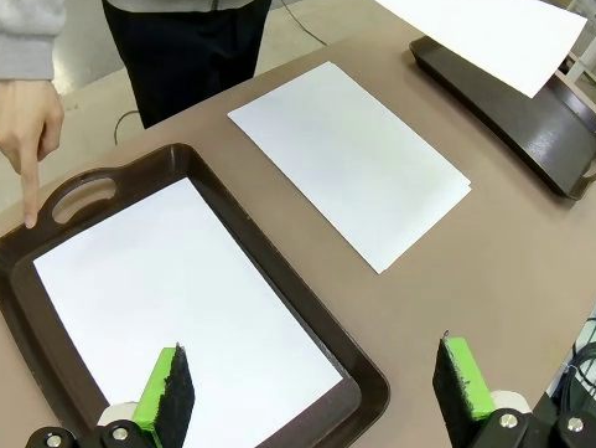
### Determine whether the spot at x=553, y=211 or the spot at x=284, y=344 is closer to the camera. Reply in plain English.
Looks like the spot at x=284, y=344.

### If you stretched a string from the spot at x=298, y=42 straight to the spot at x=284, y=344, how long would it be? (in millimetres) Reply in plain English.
I get 1944 millimeters.

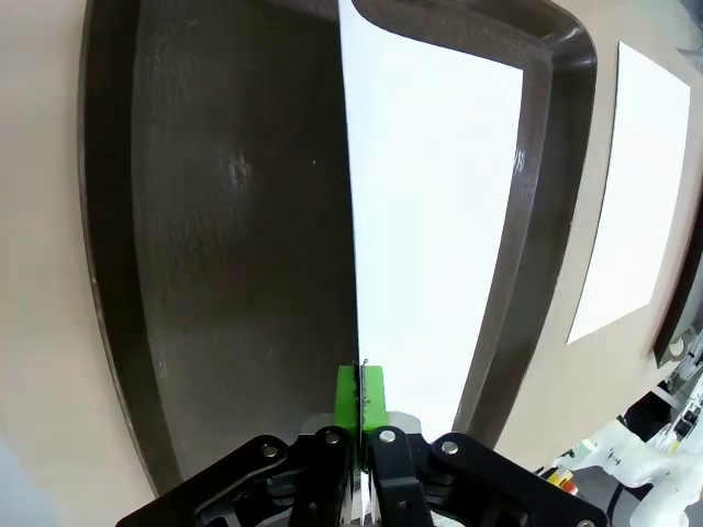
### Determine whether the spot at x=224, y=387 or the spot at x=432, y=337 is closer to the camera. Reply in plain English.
Looks like the spot at x=224, y=387.

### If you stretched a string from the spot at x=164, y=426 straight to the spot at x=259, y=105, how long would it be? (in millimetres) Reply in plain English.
I get 188 millimeters.

